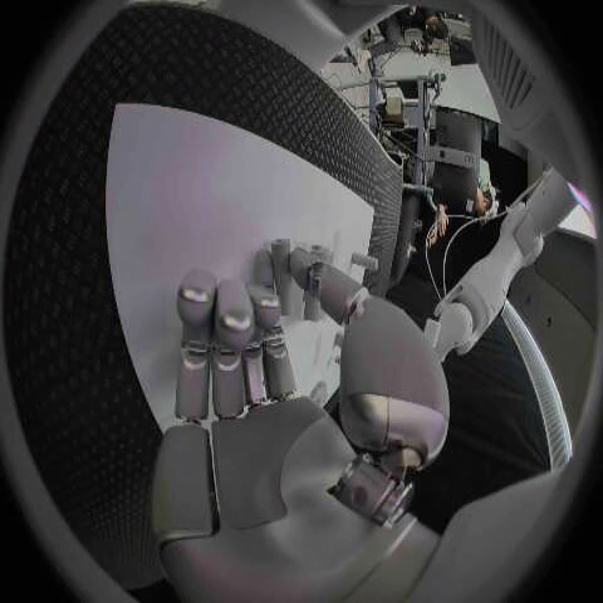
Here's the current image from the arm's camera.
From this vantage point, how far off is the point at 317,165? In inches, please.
It's about 6.2 inches away.
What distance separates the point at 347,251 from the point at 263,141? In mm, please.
They're about 182 millimeters apart.
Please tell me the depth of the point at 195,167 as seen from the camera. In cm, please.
That's 7.8 centimeters.
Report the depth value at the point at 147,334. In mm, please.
About 80 millimeters from the camera.
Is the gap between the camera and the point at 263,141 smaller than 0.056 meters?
No.
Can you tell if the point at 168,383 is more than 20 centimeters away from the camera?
No.
